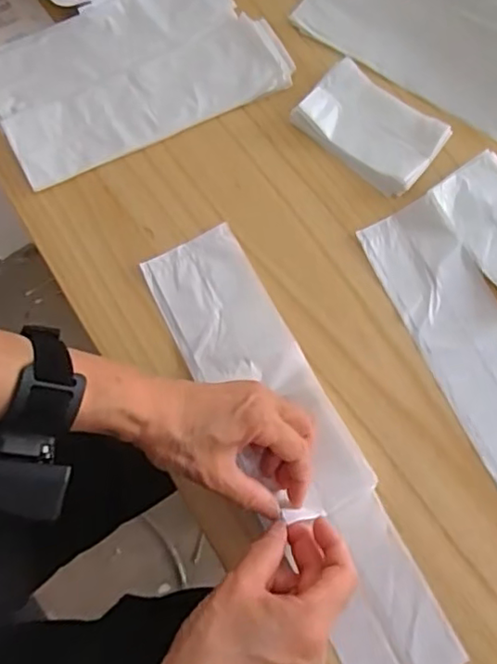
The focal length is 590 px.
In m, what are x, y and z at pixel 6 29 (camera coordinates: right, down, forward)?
(-0.232, -0.296, 0.560)

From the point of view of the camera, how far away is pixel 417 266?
19.00 inches

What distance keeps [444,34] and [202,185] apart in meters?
0.270

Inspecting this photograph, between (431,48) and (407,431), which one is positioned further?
(431,48)

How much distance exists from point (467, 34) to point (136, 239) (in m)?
0.356

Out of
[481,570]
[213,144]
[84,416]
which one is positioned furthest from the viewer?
[213,144]

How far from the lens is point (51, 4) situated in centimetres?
54.4

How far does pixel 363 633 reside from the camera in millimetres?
431

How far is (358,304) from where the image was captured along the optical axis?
0.480m

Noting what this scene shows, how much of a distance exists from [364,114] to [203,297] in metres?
0.221

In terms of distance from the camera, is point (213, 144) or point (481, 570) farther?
point (213, 144)

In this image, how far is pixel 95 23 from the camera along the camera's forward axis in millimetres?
554

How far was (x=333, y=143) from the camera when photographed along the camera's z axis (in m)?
0.506

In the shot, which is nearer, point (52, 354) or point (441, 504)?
point (52, 354)

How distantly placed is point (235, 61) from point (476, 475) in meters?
0.414

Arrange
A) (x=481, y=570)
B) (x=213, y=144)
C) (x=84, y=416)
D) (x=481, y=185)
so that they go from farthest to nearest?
(x=213, y=144)
(x=481, y=185)
(x=481, y=570)
(x=84, y=416)

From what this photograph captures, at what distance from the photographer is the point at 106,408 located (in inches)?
14.78

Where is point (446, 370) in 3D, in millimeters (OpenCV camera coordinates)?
(159, 28, 462)

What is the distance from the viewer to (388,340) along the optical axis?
1.533 ft

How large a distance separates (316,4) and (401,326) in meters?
0.330

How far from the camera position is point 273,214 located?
0.505m

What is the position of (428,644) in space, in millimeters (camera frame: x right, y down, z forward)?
(124, 202, 424)

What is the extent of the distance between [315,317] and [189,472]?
15.5 cm
